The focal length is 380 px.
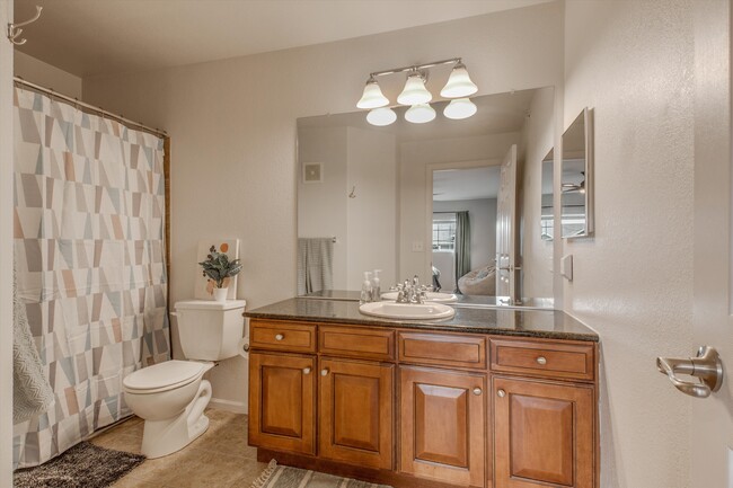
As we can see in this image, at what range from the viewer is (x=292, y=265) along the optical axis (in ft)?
8.36

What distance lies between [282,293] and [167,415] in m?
0.94

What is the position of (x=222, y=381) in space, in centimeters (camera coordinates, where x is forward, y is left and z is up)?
(271, 103, -98)

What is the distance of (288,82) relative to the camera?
8.34ft

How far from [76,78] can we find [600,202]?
3.71 metres

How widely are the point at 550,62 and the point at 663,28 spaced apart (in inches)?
48.6

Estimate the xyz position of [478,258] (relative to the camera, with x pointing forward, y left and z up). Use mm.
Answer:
(2170, -644, -84)

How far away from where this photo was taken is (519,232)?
211 cm

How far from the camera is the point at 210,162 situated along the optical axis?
2.73m

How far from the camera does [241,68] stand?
104 inches

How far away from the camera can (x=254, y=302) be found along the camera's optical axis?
2.63 meters

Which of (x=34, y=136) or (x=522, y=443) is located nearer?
(x=522, y=443)

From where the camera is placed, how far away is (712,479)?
0.56 metres

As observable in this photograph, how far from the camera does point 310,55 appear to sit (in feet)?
8.16

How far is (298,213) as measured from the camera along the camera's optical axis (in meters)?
2.52

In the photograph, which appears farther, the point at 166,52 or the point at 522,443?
the point at 166,52

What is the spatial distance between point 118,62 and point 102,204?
3.83 feet

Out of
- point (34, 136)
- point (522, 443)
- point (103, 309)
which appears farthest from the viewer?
point (103, 309)

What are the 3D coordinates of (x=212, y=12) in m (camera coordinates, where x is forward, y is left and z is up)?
(2.16, 0.88, 1.32)

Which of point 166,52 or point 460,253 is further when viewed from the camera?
point 166,52

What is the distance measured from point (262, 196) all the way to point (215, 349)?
41.6 inches

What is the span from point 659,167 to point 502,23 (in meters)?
1.57

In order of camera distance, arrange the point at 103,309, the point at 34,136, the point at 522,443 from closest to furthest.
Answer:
the point at 522,443 → the point at 34,136 → the point at 103,309
